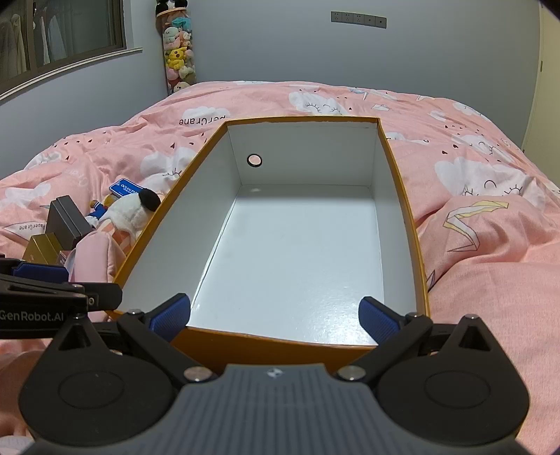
Along the optical axis, pixel (97, 44) is offset behind the orange box @ (269, 345) by 102.7 cm.
Looking at pixel (176, 418) and pixel (109, 182), what sits nearer the lens is pixel (176, 418).
In this image, the depth of pixel (293, 310) is roughly 25.5 cm.
